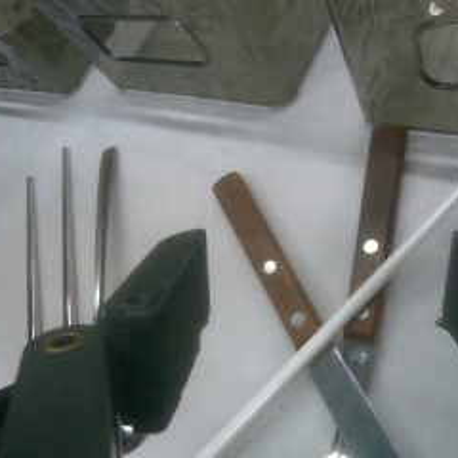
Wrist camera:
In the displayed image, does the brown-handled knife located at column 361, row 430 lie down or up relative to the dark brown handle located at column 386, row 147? down
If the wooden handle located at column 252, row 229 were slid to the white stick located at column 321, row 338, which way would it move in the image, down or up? down
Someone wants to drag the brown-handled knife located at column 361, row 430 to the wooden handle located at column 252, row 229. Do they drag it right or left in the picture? left
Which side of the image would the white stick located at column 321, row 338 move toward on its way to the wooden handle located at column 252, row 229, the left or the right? left
